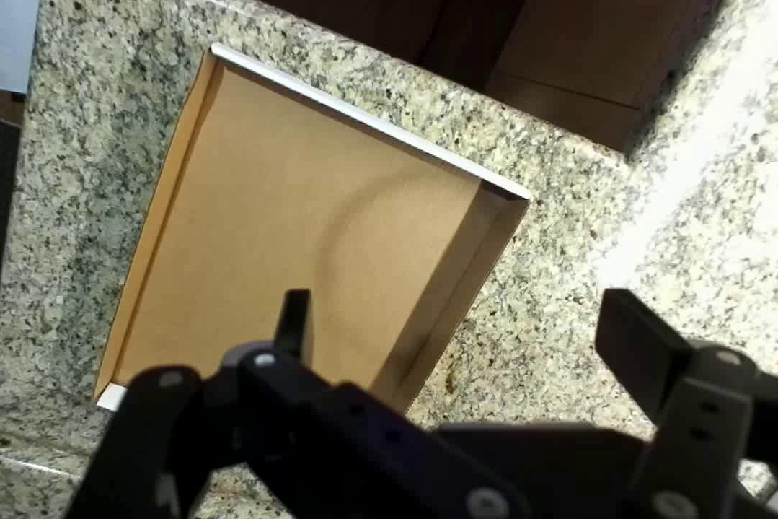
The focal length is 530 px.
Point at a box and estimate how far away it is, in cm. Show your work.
Location: (310, 200)
Endpoints: (148, 215), (444, 348)
Apparent span = sqrt((444 - 148)**2 + (348 - 215)**2) = 325 px
Actual span ~ 34.2 cm
Depth = focal length * actual span / apparent span = 530 * 34.2 / 325 = 55.8 cm
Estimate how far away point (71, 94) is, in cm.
49.6
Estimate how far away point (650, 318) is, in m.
0.138
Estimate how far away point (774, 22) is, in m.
0.485
